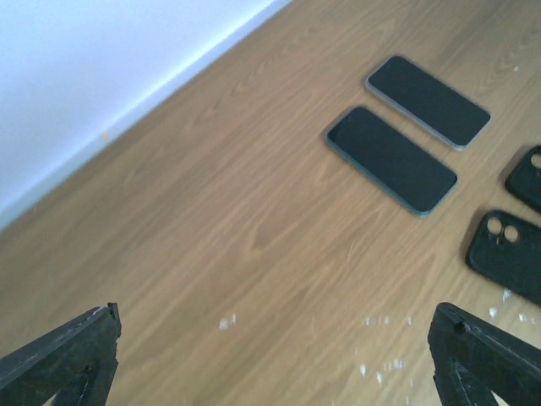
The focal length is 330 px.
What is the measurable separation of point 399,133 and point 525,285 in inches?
7.97

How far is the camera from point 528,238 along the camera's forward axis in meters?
0.34

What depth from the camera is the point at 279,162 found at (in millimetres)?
390

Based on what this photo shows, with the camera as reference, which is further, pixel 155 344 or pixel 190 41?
pixel 190 41

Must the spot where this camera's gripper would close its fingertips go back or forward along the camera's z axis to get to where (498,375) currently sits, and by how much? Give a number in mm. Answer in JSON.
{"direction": "back", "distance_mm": 30}

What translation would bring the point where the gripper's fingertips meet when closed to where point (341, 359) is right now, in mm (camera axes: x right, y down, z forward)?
(66, 109, 212)

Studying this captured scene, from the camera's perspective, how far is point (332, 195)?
14.61 inches

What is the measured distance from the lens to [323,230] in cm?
35.6

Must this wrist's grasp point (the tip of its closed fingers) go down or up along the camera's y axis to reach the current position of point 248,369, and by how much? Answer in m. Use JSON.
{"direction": "down", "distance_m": 0.118}

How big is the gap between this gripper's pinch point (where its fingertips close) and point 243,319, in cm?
24.4

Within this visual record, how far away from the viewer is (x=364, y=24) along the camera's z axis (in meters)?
0.47

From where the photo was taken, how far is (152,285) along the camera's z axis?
34.3cm

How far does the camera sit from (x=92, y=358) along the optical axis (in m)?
0.08

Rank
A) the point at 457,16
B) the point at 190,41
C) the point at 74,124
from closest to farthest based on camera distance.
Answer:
the point at 74,124 < the point at 190,41 < the point at 457,16

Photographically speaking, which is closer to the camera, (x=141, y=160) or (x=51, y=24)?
(x=51, y=24)

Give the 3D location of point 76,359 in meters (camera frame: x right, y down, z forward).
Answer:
(-0.045, 0.035, 0.076)

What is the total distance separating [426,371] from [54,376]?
1.050 ft

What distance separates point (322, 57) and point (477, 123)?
212mm

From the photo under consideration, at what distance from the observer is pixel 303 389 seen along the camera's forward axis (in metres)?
0.30

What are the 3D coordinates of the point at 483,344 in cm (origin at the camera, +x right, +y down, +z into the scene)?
(4.5, 2.9, 6.9)

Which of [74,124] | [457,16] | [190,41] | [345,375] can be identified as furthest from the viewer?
[457,16]

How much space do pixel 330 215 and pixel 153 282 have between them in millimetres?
200

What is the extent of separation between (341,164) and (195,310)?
8.92 inches

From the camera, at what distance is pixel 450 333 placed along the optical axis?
0.269 feet

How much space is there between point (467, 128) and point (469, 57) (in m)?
0.12

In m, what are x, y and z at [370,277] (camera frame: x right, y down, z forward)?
(0.103, 0.072, 0.335)
